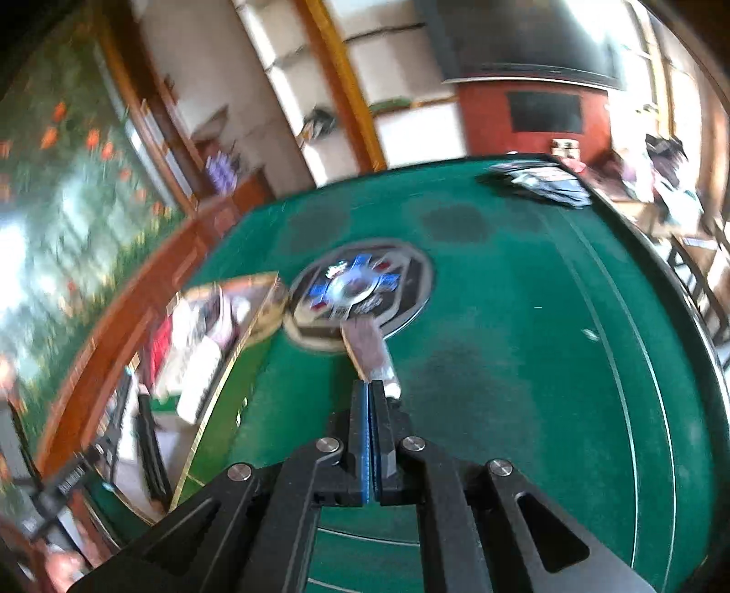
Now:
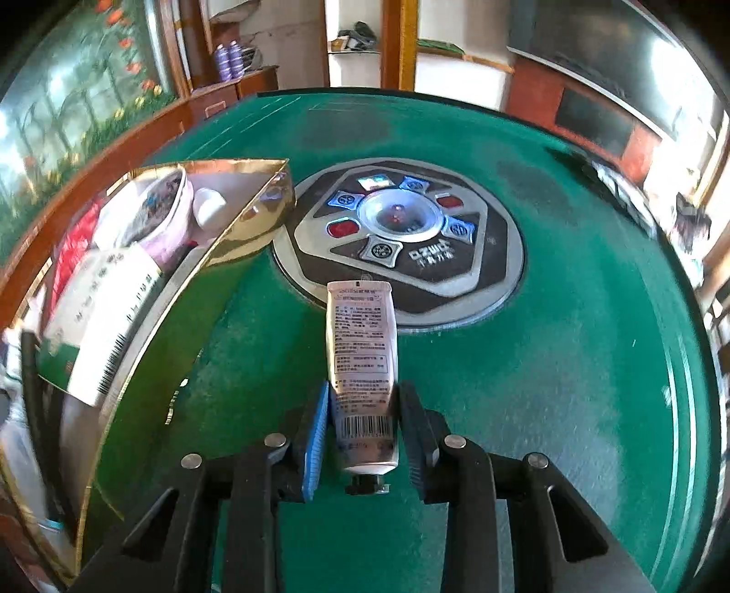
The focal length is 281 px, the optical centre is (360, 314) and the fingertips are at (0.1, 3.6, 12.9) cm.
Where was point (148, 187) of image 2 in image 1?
[197, 303]
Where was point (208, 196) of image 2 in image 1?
[240, 303]
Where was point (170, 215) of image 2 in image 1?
[220, 318]
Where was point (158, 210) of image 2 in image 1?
[210, 317]
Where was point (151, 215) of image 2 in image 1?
[207, 321]
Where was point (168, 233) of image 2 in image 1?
[222, 330]
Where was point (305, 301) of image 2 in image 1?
[306, 352]
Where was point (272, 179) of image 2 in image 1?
[273, 286]
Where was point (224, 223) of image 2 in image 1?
[251, 320]
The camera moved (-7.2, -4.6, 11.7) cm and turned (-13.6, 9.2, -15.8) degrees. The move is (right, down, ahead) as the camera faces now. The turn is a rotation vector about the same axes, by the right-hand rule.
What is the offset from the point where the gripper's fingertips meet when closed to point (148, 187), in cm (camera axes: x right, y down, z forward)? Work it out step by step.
Same point in image 1: (197, 303)
Lens distortion: too large to triangulate
Depth ≈ 18.6 cm
Right of the camera ≈ -19.9 cm
Down from the camera ≈ -11.9 cm
From the fingertips = (right, down, depth) − fingertips = (-19.9, -11.9, 18.6) − (0.1, 3.6, 12.9) = (-20.0, -15.5, 5.7) cm
If I closed now, would that point be between the fingertips? no
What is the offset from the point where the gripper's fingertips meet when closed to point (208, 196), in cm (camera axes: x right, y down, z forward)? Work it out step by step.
Same point in image 1: (240, 303)
Lens distortion: too large to triangulate
Depth ≈ 17.3 cm
Right of the camera ≈ -11.3 cm
Down from the camera ≈ -8.8 cm
From the fingertips = (right, down, depth) − fingertips = (-11.3, -8.8, 17.3) − (0.1, 3.6, 12.9) = (-11.4, -12.4, 4.4) cm
If I closed now, would that point be between the fingertips? no
